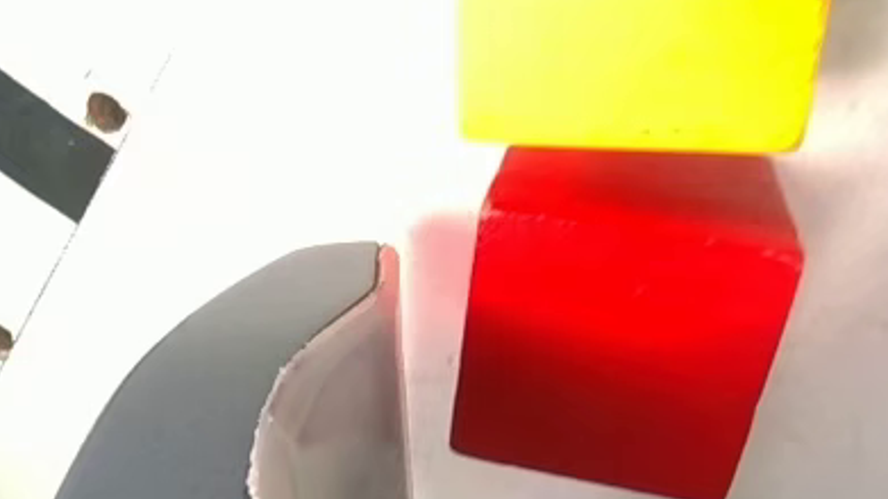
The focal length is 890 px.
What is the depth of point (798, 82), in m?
0.10
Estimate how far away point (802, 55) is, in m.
0.10
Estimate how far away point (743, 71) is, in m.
0.10
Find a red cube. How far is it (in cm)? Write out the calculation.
Location: (634, 277)
Edges: (471, 286), (780, 338)
Size in the image = √((780 − 471)² + (338 − 286)²) = 313 px
True size ≈ 3.9 cm
Depth = focal length × true size ÷ size in the image = 890 × 3.9 ÷ 313 = 11.1 cm
